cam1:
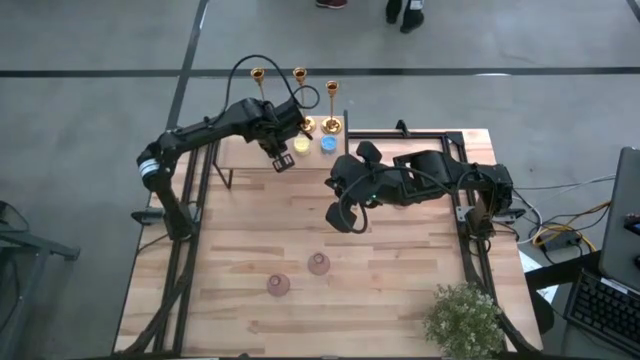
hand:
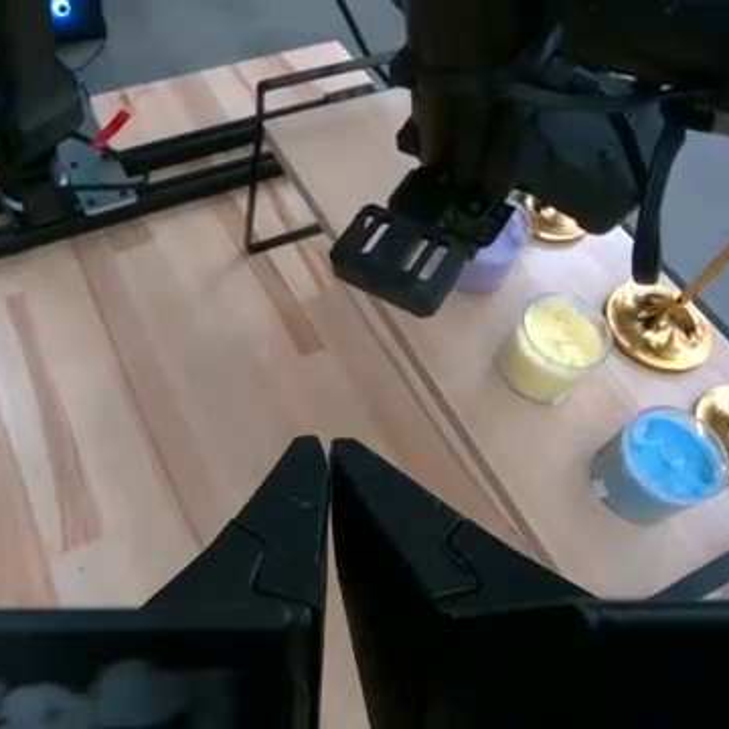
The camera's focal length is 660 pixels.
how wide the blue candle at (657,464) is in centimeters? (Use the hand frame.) Maybe 6.3 centimeters.
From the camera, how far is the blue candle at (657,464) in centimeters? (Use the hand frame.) Looks like 33.4 centimeters.
